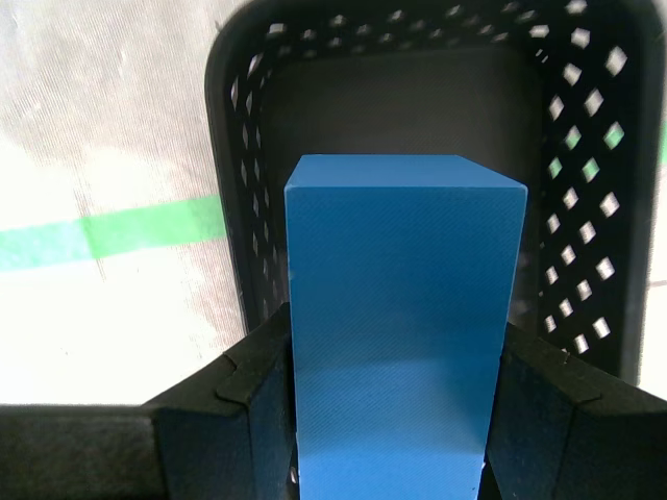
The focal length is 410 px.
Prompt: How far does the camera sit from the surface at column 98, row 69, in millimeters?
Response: 162 millimeters from the camera.

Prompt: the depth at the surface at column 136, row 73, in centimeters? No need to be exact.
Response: Approximately 16 centimeters.

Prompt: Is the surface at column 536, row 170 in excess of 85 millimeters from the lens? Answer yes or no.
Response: yes

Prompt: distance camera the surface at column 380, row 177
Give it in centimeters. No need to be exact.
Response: 7 centimeters, roughly.

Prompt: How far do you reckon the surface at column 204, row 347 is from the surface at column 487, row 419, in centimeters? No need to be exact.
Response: About 15 centimeters.

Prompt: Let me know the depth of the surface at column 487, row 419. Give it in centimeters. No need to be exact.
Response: Its depth is about 8 centimeters.

